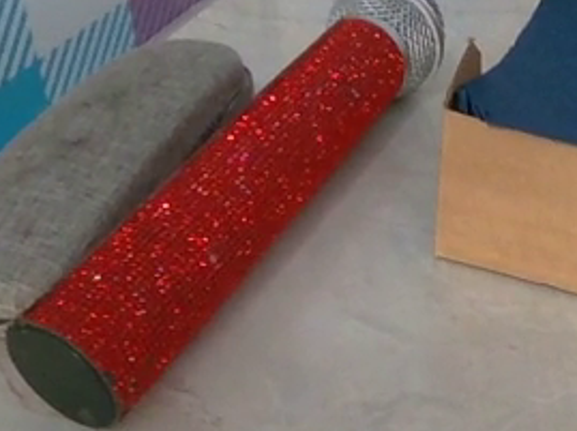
Is a finger opening of 7 cm too small for the red glitter microphone?
=> No
State whether the red glitter microphone lies to the right or left of the grey case at (84, 176) as seen in the image.
=> Right
